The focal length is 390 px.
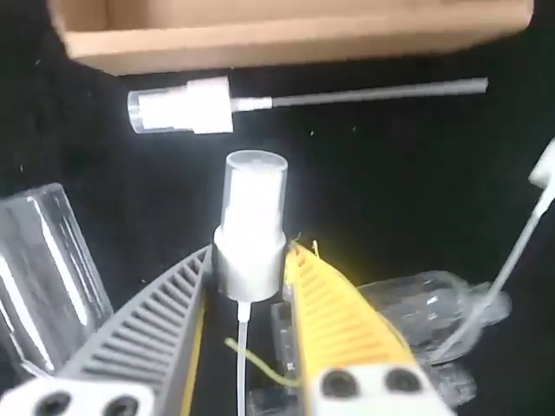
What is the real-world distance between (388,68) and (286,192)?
0.077m

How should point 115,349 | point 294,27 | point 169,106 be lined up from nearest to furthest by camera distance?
1. point 115,349
2. point 294,27
3. point 169,106

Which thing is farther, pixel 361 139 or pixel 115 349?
pixel 361 139

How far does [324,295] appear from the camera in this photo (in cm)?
10.4

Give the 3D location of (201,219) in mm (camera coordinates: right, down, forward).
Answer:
(-32, 8, 193)

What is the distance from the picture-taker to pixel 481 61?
0.193m

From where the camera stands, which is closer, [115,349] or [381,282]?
[115,349]

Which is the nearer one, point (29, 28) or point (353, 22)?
point (353, 22)

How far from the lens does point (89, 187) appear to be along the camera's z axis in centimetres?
18.7

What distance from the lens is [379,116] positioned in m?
0.193

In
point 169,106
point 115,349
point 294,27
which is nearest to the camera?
point 115,349

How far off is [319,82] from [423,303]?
0.406 ft

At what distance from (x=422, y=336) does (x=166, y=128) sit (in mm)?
165

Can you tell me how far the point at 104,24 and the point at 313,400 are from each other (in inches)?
6.56

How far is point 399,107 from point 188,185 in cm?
10.9

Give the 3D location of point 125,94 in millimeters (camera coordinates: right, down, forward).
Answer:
(-66, -50, 182)

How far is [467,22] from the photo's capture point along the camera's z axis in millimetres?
142

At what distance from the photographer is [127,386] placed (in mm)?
73

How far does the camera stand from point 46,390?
70 millimetres

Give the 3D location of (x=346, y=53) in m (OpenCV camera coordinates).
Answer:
(0.034, -0.065, 0.171)

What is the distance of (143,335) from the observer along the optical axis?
90mm

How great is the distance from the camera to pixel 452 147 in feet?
0.649

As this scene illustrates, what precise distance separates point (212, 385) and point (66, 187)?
0.401ft
